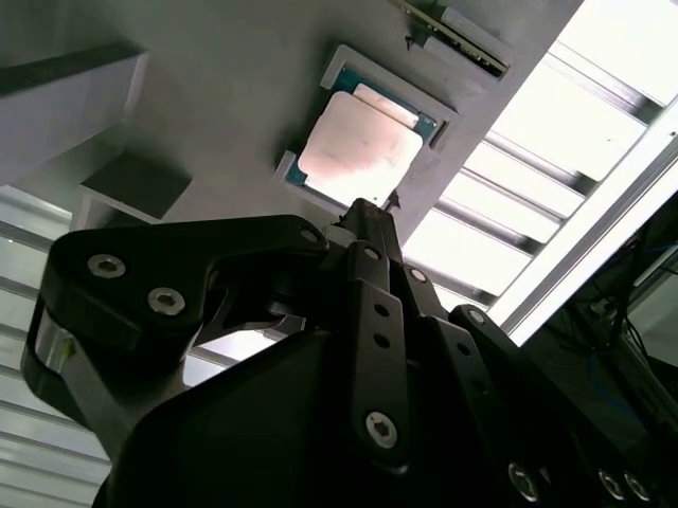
Input: depth of the cpu at (359, 148)
Output: That's 175 millimetres.
Input: Distance from the point at (102, 345) to the cpu at (359, 148)?
Output: Best guess: 130 millimetres.
Input: Is the distance from the camera to the point at (668, 220) smaller than the distance from the camera to the point at (453, 186)? Answer yes or no.
Output: No
Input: Between the point at (68, 473) and the point at (453, 186), how far is it?
Output: The distance is about 389 millimetres.
Input: Find the distance between the point at (180, 291) and the camera.
Output: Roughly 76 millimetres from the viewpoint.
Input: From where this photo was taken, how far away is the point at (68, 473)?
Output: Looks like 352 millimetres.
